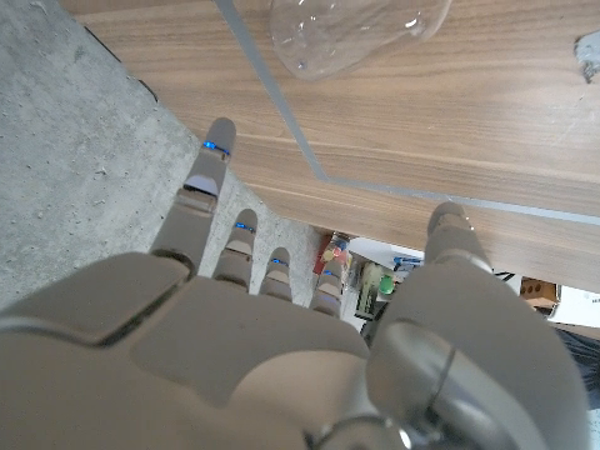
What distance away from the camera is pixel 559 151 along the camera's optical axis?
23.1 centimetres

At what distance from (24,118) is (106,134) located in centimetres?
7.7

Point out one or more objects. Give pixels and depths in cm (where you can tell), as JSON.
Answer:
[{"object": "clear bottle", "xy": [356, 30]}, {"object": "worktop", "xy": [536, 149], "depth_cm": 23.9}]

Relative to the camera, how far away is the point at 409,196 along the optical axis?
40.6 cm

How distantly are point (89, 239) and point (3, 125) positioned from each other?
143mm

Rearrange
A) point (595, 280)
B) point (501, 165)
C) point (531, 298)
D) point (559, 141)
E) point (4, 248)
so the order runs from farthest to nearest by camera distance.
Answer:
point (531, 298)
point (595, 280)
point (4, 248)
point (501, 165)
point (559, 141)

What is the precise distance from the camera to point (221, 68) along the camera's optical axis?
322 millimetres

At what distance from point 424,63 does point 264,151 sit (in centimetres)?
29.2

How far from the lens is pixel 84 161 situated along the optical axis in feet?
1.272

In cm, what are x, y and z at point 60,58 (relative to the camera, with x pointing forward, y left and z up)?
(34.9, 26.5, 17.3)

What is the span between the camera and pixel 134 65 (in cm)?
38.7

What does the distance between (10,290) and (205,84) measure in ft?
1.023

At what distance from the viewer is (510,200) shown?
317mm

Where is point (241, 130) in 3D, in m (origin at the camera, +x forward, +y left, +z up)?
(0.428, 0.083, 0.129)

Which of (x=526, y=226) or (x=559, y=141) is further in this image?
(x=526, y=226)

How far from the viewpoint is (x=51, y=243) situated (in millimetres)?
376

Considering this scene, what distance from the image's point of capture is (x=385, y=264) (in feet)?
3.489

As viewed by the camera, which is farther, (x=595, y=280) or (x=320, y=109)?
(x=595, y=280)
